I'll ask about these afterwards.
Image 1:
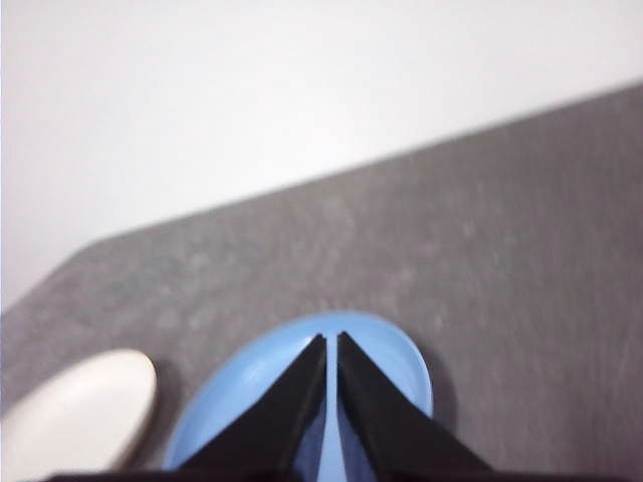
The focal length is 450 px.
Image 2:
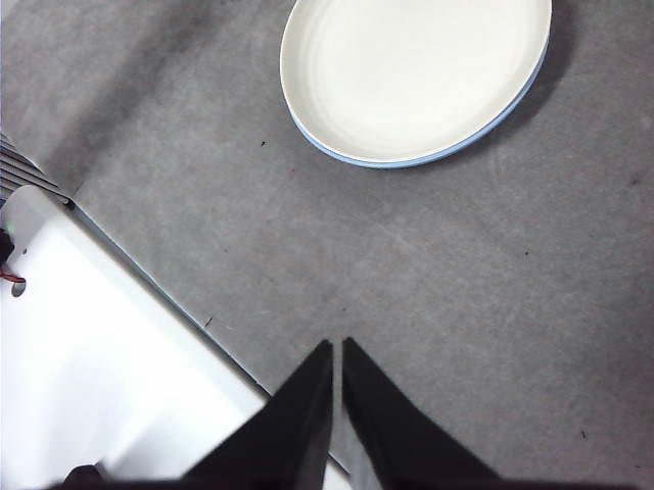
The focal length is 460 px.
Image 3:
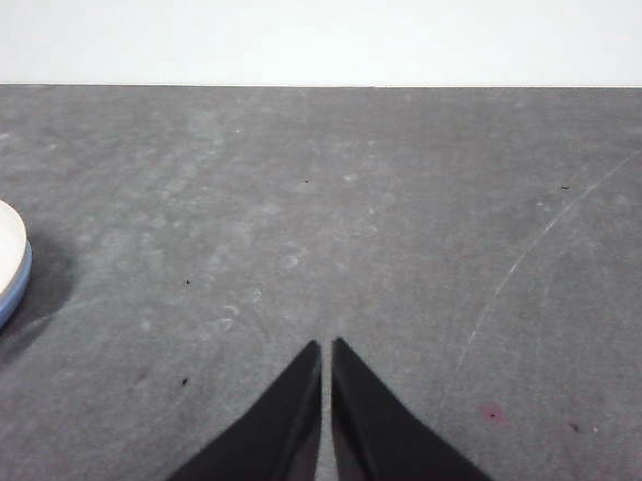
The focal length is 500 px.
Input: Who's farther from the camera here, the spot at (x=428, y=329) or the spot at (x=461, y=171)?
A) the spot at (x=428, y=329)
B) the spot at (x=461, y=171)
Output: B
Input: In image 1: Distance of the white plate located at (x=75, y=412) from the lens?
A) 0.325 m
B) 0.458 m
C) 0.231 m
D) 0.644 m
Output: B
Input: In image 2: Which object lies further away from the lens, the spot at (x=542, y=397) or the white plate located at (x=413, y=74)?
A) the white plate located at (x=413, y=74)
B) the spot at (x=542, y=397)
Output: A
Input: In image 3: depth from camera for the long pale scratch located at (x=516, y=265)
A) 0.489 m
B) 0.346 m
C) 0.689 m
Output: B
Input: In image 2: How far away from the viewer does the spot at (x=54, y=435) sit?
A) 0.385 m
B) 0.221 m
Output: A
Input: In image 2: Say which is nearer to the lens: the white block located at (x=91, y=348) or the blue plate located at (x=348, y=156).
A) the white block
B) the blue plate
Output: B
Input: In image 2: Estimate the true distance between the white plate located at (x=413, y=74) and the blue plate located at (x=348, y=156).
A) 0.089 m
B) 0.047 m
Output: A
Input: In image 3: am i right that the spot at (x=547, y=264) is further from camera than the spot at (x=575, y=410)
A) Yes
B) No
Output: A
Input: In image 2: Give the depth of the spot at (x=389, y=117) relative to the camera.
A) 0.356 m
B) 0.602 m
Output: A
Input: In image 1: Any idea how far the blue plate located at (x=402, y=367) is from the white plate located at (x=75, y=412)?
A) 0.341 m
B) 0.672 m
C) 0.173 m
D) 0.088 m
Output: A
